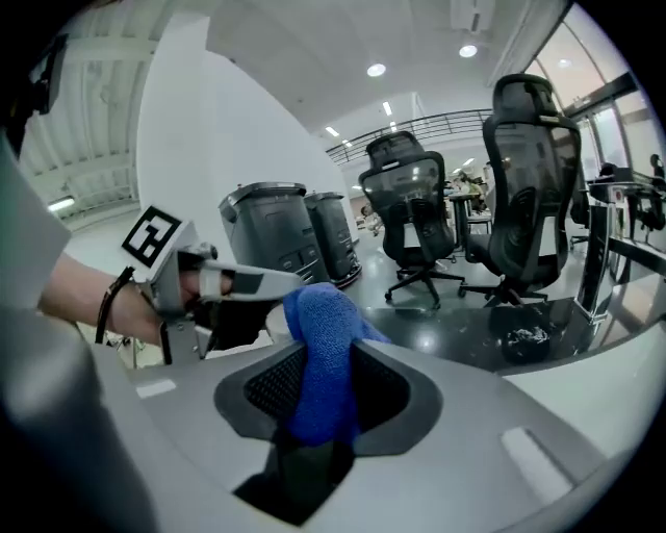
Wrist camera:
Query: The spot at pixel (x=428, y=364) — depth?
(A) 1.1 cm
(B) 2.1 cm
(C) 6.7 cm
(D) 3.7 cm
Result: (C) 6.7 cm
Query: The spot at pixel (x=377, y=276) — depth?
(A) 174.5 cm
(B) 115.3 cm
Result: (A) 174.5 cm
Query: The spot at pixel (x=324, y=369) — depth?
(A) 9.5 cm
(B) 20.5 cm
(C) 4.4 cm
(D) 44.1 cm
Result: (A) 9.5 cm
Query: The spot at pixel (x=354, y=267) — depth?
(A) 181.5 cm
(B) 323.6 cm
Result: (A) 181.5 cm
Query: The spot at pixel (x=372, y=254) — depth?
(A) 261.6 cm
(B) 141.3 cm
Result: (A) 261.6 cm
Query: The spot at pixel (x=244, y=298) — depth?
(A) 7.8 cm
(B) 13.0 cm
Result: (B) 13.0 cm
